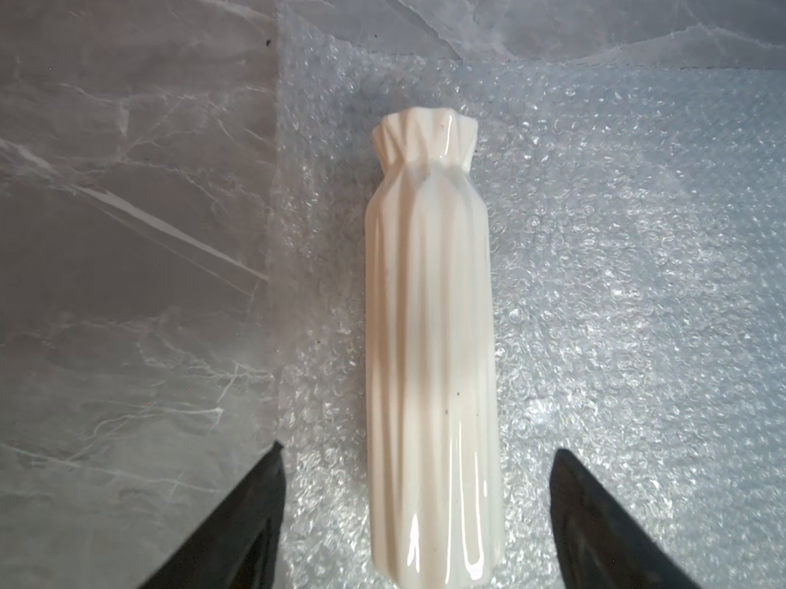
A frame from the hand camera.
Operator: how far is the bubble wrap at (698,201) away from the gripper tips
No need to be exact.
Robot: The gap between the jaw tips and the bubble wrap at (698,201) is about 243 mm.
